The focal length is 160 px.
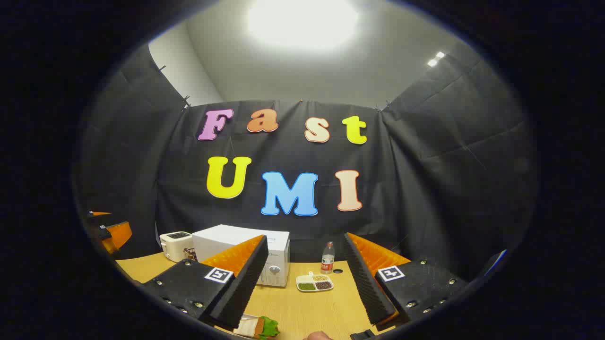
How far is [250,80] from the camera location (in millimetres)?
1973

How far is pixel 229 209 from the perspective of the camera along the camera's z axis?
0.84 meters

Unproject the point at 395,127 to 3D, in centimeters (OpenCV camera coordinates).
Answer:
(67.3, -37.8, 92.3)

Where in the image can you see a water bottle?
(327, 258)

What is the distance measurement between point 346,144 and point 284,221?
71.5 cm

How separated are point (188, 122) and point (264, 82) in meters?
1.65

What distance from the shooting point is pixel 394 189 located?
881 millimetres

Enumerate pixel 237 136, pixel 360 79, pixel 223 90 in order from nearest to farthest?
1. pixel 237 136
2. pixel 360 79
3. pixel 223 90

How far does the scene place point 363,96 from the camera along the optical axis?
2.15 metres

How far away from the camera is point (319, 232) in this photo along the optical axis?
2.777ft

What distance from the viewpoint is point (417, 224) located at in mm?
641

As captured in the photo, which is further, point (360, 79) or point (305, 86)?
point (305, 86)

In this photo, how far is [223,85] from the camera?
1987 mm

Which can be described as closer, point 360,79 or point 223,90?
point 360,79

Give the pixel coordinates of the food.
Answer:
(257, 327)

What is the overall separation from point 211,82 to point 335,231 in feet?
10.02

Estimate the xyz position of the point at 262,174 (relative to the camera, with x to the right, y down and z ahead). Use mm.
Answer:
(-262, 11, 923)

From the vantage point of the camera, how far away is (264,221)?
84.3 centimetres

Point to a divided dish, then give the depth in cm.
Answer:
[315, 283], 49.8 cm

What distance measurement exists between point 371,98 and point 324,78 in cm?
91.8
